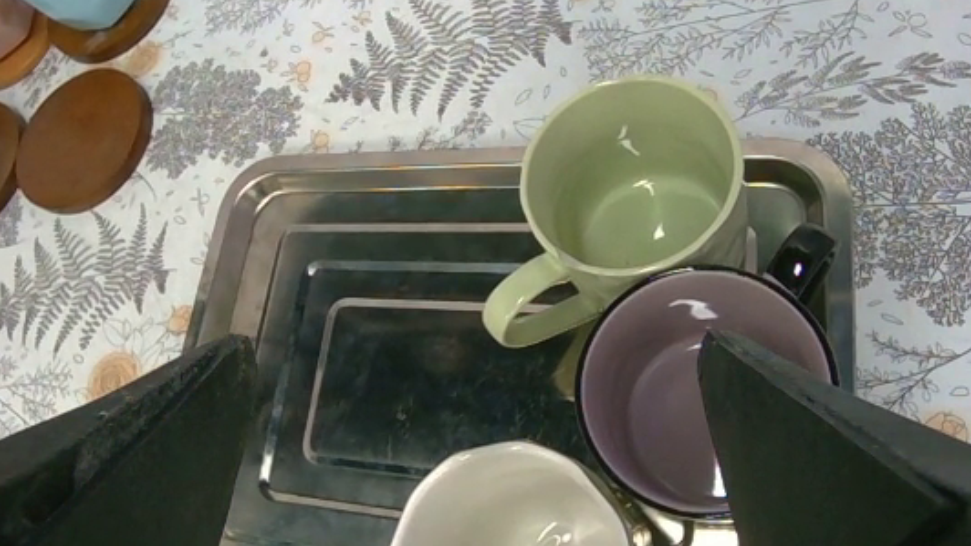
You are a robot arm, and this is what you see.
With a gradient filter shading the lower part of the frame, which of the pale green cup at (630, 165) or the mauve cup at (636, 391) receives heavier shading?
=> the mauve cup
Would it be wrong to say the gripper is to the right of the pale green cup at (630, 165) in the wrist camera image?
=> yes
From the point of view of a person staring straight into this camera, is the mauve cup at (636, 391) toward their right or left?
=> left
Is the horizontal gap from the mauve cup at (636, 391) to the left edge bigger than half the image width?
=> yes
